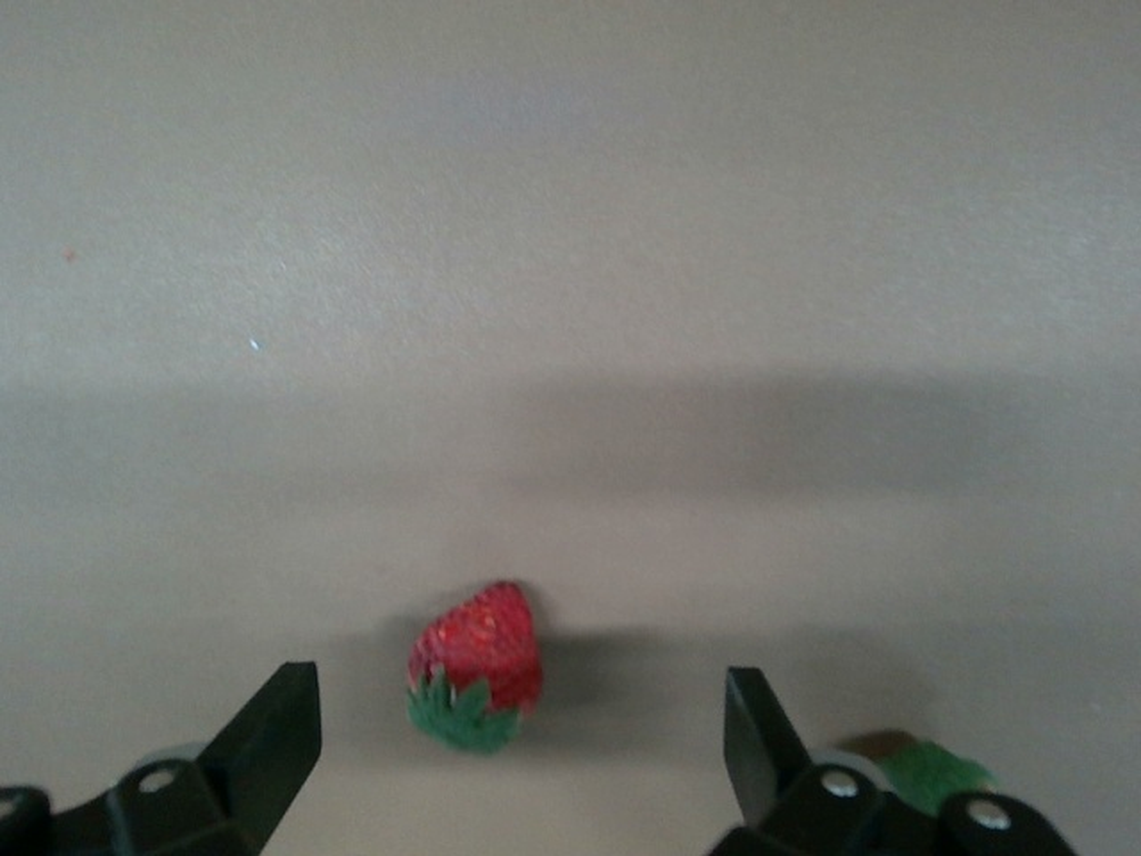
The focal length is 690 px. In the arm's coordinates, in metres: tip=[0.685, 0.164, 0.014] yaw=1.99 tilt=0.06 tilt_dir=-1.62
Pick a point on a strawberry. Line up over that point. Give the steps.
Strawberry: pixel (475, 667)
Going straight down, the gripper lands at: (529, 681)
Error right in the picture ~ -0.011 m
Error up in the picture ~ 0.007 m
Picture right, in the arm's axes = (cos(yaw), sin(yaw)) = (cos(1.99), sin(1.99)) = (-0.407, 0.913)
Picture up, in the arm's axes = (-sin(yaw), cos(yaw)) = (-0.913, -0.407)
Move = error right * picture right + error up * picture up = -0.011 * (-0.407, 0.913) + 0.007 * (-0.913, -0.407) = (-0.002, -0.013) m
New position = tip + move = (0.685, 0.164) + (-0.002, -0.013) = (0.683, 0.151) m
Distance to move = sqrt((-0.002)**2 + (-0.013)**2) = 0.013 m
Lined up to begin with (within 0.02 m)? 0.013 < 0.02, so yes
